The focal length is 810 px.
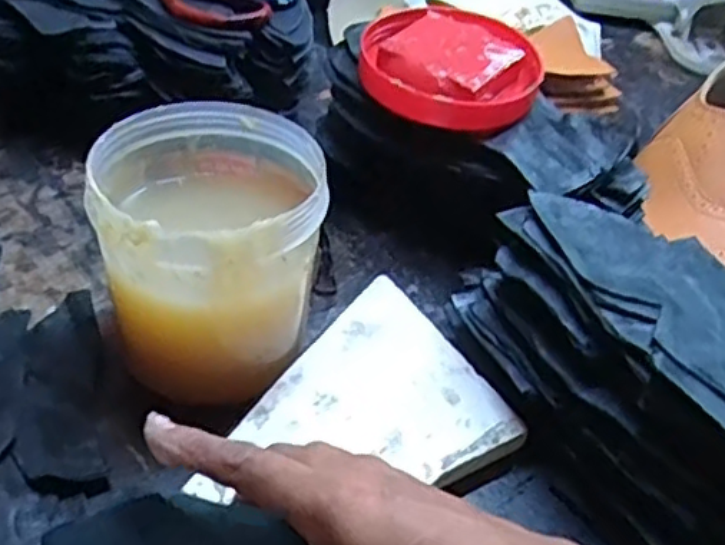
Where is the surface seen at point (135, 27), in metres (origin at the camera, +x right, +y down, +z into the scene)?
(-0.165, -0.177, 0.597)

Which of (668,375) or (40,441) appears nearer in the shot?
(668,375)

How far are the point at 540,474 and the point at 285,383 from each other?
0.148 meters

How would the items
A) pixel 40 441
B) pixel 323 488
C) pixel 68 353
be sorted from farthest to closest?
pixel 68 353 > pixel 40 441 > pixel 323 488

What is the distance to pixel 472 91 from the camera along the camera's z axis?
50.9 cm

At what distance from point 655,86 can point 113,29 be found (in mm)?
539

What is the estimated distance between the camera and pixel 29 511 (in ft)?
1.293

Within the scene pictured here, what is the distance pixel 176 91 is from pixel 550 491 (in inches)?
14.96

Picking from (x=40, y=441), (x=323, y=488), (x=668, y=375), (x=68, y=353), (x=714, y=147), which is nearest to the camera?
(x=323, y=488)

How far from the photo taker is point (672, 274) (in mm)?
424

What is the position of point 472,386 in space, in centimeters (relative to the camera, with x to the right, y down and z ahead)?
(6.2, 6.5, 46.0)

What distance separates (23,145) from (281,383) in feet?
1.066

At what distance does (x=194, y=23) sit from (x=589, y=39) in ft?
1.492

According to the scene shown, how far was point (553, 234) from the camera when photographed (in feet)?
1.409

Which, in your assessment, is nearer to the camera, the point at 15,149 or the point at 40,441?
the point at 40,441

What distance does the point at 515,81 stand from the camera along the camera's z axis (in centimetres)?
56.1

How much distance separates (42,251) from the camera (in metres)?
0.545

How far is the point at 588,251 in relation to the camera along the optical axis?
42.5 centimetres

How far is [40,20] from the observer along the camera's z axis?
1.880ft

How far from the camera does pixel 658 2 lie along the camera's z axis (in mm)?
923

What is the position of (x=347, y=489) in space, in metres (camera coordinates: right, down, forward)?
(-0.005, 0.079, 0.294)

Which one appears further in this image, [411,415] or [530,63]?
[530,63]

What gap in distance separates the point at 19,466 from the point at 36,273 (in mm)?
158
